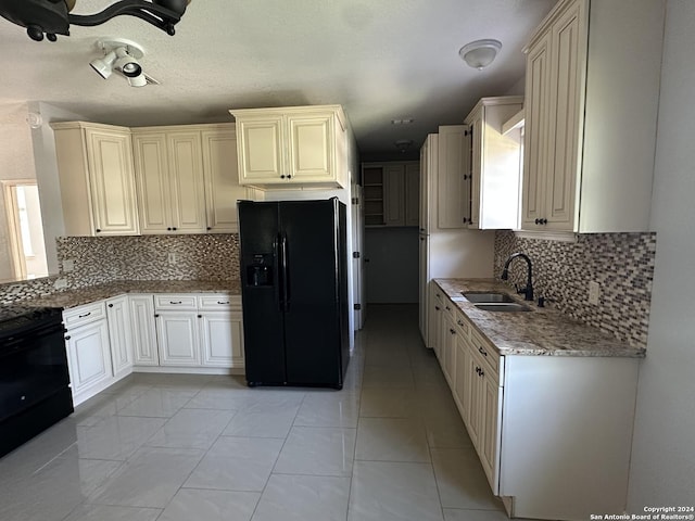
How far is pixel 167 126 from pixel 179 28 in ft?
5.78

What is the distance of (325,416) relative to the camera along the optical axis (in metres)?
2.60

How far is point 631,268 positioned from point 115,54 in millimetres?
3102

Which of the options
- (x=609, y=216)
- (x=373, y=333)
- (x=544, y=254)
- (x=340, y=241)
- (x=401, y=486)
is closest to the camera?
(x=609, y=216)

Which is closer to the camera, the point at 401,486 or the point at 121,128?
the point at 401,486

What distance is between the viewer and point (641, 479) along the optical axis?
1520 millimetres

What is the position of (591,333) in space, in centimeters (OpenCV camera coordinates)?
(125, 37, 173)

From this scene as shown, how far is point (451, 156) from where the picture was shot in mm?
3330

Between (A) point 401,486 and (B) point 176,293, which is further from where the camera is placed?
(B) point 176,293

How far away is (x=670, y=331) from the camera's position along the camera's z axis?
1.37 meters

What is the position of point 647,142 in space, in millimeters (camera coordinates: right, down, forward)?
(1270, -498, 1436)

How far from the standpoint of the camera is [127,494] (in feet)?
6.15

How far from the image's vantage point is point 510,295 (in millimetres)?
2703

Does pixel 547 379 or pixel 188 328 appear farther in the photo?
pixel 188 328

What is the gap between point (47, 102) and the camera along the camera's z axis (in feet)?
10.2

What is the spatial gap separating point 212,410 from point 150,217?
2102 mm

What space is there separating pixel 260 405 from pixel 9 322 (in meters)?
1.81

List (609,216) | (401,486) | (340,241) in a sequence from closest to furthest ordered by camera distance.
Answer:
(609,216), (401,486), (340,241)

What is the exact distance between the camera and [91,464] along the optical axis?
83.6 inches

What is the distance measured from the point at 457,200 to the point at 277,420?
255 cm

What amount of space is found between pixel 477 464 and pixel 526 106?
2128 millimetres

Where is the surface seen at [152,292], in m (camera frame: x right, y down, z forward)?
(-1.89, 0.31, 3.29)

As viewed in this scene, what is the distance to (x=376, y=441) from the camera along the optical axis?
228 centimetres
